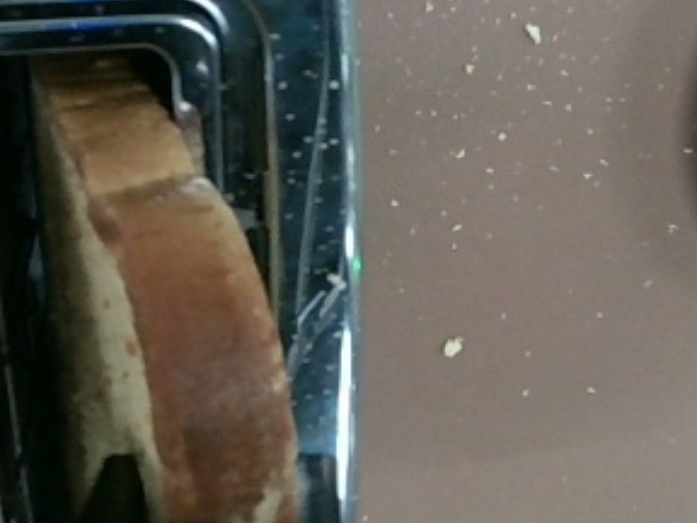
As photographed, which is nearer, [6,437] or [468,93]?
[6,437]

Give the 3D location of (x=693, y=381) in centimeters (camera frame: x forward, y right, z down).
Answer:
(44.0, 15.3, 5.2)

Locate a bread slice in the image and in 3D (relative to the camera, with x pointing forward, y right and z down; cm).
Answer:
(187, 383), at (12.2, -2.1, 1.5)

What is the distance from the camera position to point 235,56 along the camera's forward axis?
0.470ft

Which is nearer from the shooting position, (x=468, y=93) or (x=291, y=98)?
(x=291, y=98)

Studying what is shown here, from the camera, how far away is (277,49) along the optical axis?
0.144 m

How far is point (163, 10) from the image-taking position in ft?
0.452

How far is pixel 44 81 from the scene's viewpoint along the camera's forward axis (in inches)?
5.65

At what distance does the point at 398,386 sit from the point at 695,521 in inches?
7.03

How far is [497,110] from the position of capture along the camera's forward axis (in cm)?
35.8

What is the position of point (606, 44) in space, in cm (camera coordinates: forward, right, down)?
(35.7, 9.8, -8.3)

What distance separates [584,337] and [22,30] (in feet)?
1.063

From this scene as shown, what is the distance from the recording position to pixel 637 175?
386mm

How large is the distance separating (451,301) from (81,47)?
270 mm

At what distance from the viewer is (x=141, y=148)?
135 mm

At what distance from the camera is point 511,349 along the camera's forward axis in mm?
409

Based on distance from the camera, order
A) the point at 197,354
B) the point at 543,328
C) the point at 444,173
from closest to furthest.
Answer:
the point at 197,354
the point at 444,173
the point at 543,328

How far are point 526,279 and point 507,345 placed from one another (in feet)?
0.101
